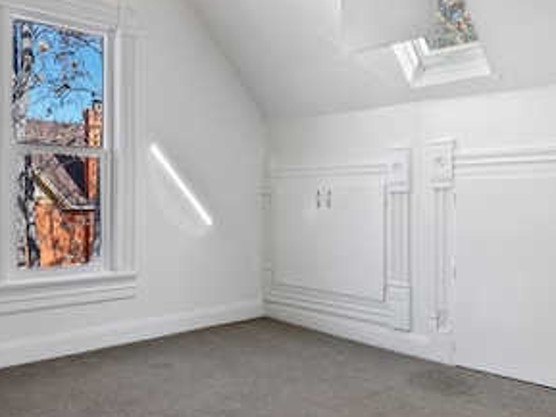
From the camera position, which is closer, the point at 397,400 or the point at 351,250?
the point at 397,400

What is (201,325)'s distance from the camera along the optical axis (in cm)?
433

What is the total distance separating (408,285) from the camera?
3.84 m

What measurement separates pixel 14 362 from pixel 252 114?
2454 mm

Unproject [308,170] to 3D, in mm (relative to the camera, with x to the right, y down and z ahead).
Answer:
(215, -281, 4478)

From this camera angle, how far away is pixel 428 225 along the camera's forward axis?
375cm

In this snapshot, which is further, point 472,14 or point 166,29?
point 166,29

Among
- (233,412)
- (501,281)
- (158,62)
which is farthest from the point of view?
(158,62)

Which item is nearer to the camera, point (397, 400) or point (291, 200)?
point (397, 400)

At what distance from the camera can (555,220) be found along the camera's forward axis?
3185 mm

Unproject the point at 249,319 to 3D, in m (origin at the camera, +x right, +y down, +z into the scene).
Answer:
(-0.23, 0.85, 4.66)

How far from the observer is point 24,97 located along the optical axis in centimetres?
348

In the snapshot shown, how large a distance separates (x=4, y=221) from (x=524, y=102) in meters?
2.90

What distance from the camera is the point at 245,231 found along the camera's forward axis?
15.3ft

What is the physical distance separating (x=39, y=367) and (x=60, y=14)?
6.73 feet

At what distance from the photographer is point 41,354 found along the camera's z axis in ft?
11.4

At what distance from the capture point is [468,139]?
3.55 m

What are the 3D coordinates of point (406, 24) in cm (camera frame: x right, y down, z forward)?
(62, -90, 301)

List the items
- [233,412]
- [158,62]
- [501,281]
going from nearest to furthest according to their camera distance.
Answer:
[233,412], [501,281], [158,62]

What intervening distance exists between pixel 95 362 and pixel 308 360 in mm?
1244

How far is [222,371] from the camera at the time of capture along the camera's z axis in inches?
132

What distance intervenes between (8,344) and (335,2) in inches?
106

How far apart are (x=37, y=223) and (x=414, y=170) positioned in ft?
7.57
